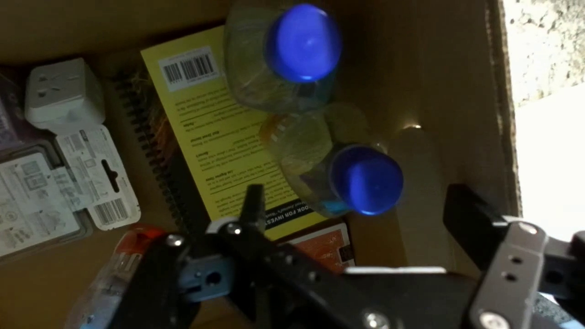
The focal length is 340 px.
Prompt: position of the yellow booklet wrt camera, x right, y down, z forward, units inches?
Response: (-2.9, -1.5, 12.3)

